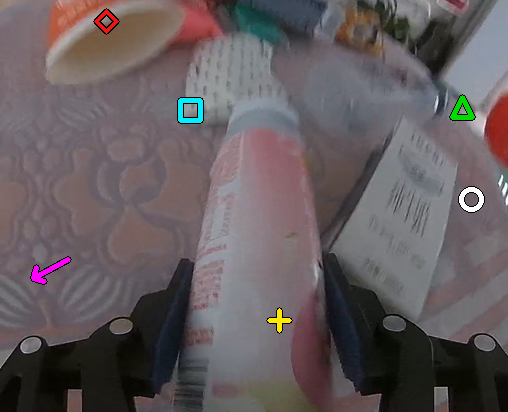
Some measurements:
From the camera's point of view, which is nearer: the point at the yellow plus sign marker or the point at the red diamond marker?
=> the point at the yellow plus sign marker
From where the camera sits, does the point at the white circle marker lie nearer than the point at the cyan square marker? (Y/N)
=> N
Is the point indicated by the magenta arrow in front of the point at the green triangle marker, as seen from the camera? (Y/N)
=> Y
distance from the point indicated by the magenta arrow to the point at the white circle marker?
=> 0.32 metres
